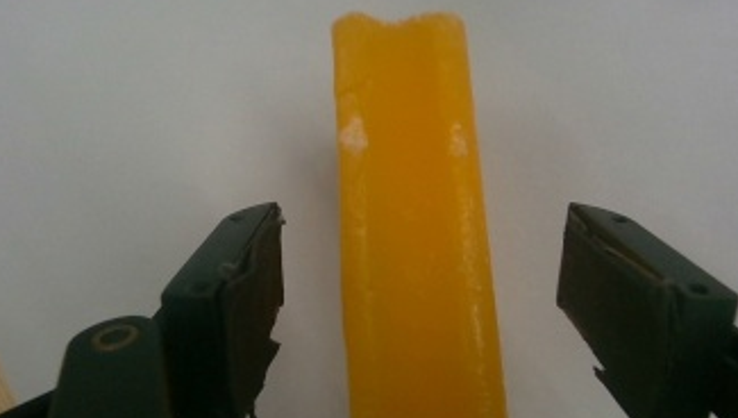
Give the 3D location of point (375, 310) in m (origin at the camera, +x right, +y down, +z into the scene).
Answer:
(0.001, 0.019, 0.093)

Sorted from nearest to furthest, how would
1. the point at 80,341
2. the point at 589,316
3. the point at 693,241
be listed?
1. the point at 80,341
2. the point at 589,316
3. the point at 693,241

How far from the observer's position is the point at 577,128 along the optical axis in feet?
0.551

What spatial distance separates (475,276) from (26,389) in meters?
0.146

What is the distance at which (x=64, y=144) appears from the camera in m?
0.171

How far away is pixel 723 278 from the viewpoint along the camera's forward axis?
15.5 cm

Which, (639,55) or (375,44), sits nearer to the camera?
(375,44)

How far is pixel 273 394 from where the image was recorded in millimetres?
152

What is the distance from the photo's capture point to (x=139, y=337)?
66mm

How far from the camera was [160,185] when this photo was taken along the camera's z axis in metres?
0.167

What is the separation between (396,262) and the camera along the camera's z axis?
0.095 meters

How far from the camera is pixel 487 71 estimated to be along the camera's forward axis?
17.3cm

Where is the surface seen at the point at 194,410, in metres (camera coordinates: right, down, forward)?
(-0.025, 0.029, 0.070)

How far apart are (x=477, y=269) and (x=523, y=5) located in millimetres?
126

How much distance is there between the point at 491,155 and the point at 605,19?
0.224 ft

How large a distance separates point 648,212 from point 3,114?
0.223m

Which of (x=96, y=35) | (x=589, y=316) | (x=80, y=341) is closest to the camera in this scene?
(x=80, y=341)

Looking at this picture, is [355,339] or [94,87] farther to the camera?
[94,87]

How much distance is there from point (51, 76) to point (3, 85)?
1.7 centimetres

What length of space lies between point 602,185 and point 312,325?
0.349 feet

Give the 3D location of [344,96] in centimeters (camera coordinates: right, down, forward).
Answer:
(-0.5, -2.3, 10.3)

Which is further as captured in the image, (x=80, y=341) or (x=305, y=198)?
(x=305, y=198)

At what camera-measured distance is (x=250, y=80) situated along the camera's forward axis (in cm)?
17.5
